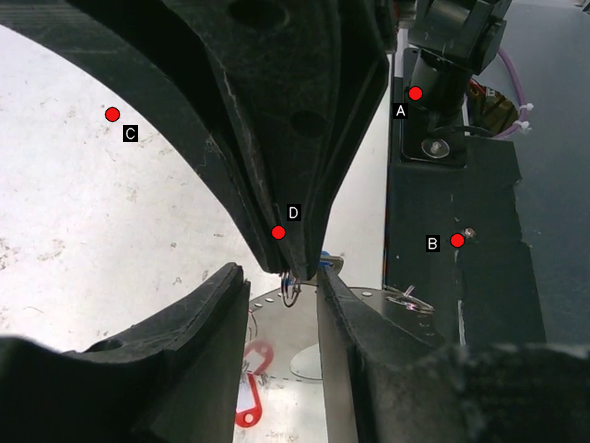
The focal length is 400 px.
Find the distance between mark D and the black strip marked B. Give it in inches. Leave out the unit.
11.9
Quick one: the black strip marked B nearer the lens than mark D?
no
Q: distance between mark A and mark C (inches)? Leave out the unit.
13.8
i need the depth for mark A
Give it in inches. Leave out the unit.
17.7
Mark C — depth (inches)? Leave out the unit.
18.3
